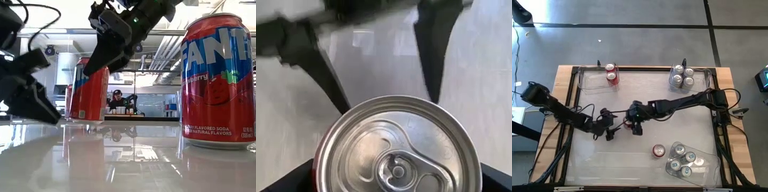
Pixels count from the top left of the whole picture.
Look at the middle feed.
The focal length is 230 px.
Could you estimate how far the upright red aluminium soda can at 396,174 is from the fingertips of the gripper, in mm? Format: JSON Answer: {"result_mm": 12}
